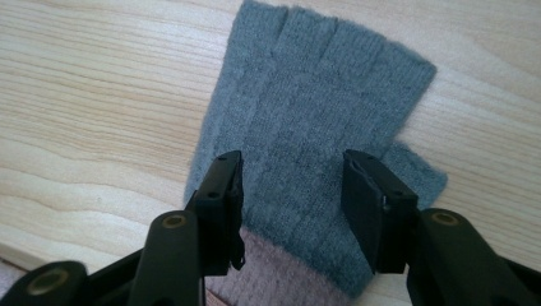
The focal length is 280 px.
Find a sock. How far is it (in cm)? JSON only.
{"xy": [327, 94], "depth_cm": 12.4}
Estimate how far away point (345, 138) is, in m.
0.12
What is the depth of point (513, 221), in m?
0.12
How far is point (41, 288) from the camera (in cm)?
4.9
